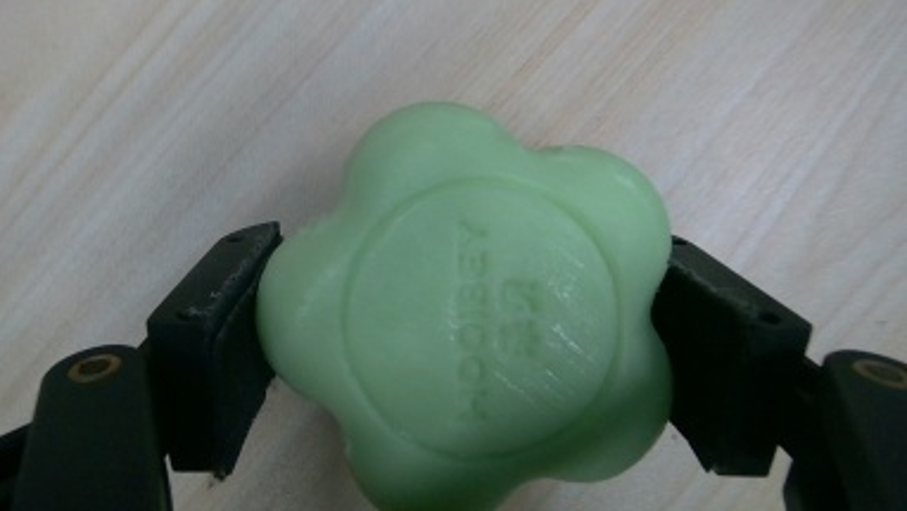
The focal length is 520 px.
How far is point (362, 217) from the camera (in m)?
0.07
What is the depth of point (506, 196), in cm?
6.9
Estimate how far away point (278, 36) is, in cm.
12.3
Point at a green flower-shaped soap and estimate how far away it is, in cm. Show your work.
Location: (454, 303)
Edge pixels: (259, 307), (649, 307)
Apparent size = 649 - 259 = 390 px
Physical size ≈ 5.6 cm
Distance from the camera = focal length * physical size / apparent size = 520 * 5.6 / 390 = 7.5 cm
